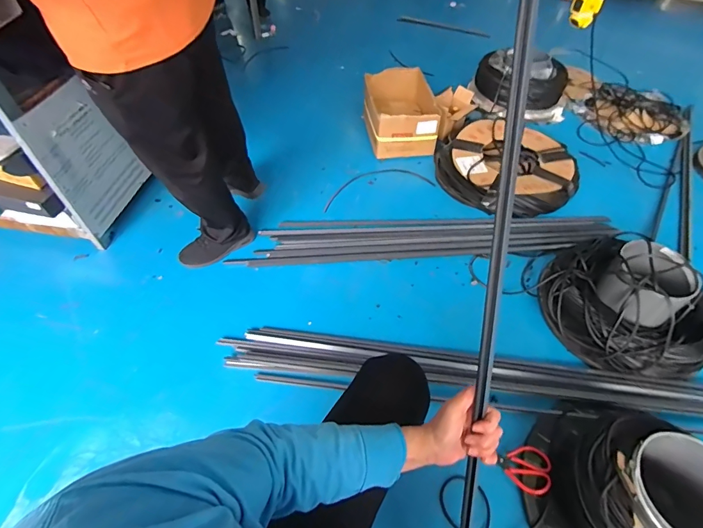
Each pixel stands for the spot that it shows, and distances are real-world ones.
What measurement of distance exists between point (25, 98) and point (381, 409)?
1.19m

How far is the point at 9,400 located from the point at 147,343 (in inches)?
13.38

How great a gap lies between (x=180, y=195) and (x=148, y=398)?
0.54m

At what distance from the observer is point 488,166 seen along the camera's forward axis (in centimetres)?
155.6

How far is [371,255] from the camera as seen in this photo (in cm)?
136.0

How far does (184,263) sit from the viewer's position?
1285 millimetres

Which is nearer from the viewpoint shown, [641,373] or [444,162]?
[641,373]

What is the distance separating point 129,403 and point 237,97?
1.60 m

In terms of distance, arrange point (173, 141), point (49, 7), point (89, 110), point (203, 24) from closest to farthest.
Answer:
1. point (49, 7)
2. point (203, 24)
3. point (173, 141)
4. point (89, 110)

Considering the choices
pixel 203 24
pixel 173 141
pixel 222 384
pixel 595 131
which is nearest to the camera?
pixel 203 24

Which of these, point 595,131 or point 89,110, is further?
point 595,131

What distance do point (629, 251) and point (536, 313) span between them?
294 millimetres

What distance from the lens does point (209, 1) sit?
0.78 m

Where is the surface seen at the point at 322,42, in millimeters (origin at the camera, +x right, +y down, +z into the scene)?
(-173, -1312, 2343)

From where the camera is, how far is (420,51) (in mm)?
2253

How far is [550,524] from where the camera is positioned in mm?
853

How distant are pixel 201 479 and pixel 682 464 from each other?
104.5 cm

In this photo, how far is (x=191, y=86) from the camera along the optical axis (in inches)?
34.04

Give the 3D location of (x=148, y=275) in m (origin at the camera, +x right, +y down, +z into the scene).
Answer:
(-0.664, 0.037, 1.295)

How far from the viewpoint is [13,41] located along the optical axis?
994 millimetres

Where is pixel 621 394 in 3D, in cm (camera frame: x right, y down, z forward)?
(70.7, 34.2, 103.5)

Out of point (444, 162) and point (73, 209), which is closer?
point (73, 209)

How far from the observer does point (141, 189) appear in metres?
1.47
